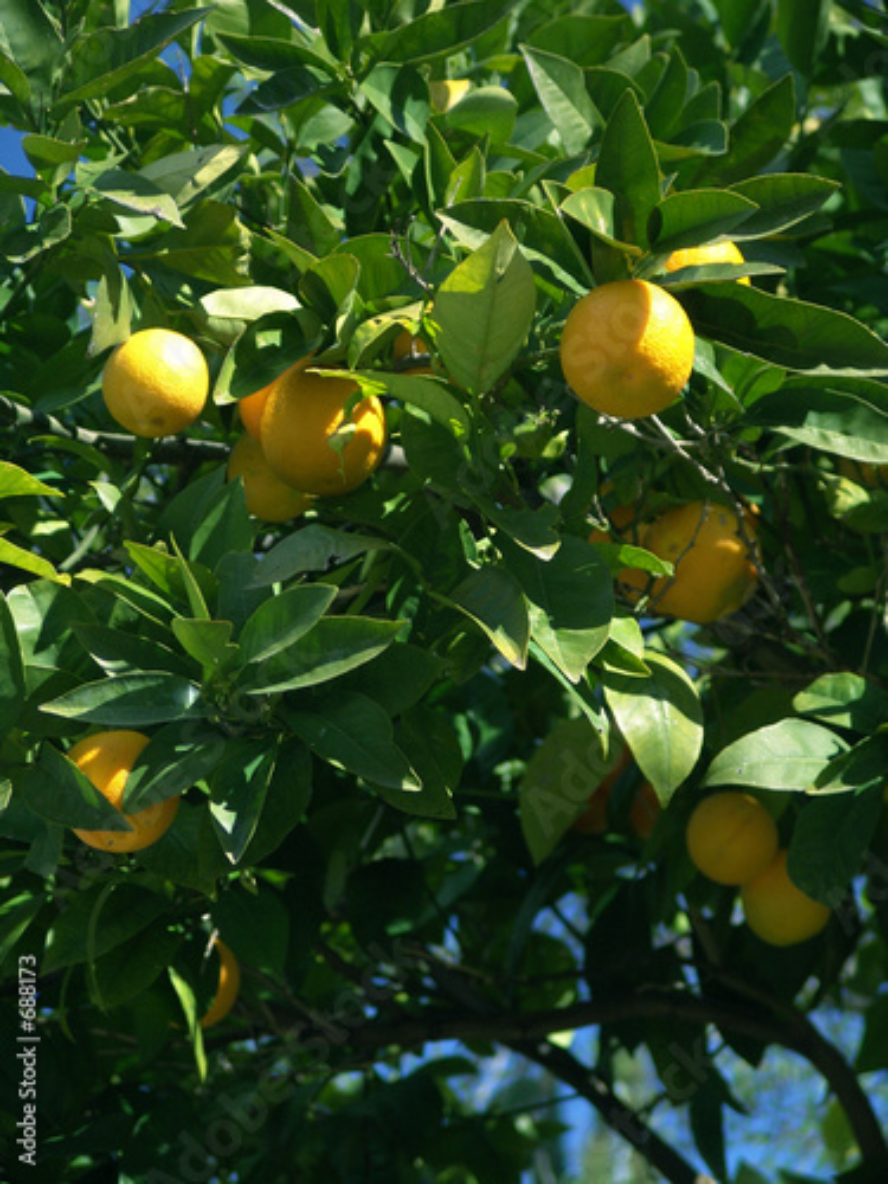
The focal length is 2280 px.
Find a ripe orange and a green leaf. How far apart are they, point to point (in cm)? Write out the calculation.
Ripe orange: pixel (628, 349), depth ≈ 119.7 cm
Green leaf: pixel (484, 311), depth ≈ 119.6 cm
Gap in the image plane ≈ 7.8 cm
Depth gap = 119.7 - 119.6 = 0.1 cm
Total distance = √(gap in the image plane² + depth gap²) = √(7.8² + 0.1²) = 7.8 cm
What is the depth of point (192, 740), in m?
1.230
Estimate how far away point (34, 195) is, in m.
1.378
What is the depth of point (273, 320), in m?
1.331
